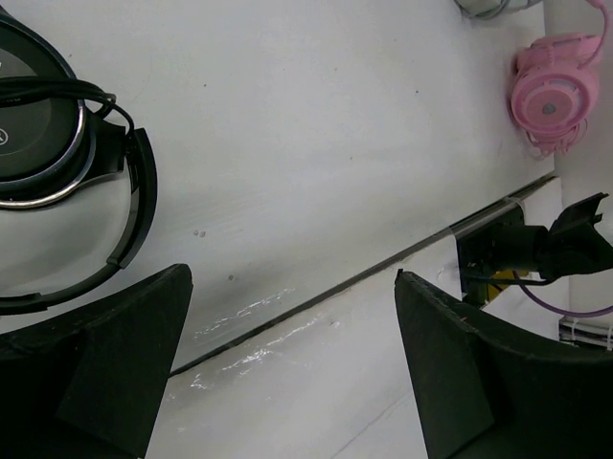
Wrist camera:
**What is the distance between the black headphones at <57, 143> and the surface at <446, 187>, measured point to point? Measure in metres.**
0.416 meters.

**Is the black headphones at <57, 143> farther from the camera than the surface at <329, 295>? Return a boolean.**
False

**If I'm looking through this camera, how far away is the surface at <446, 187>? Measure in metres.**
0.464 meters.

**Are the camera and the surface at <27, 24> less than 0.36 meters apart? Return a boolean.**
True

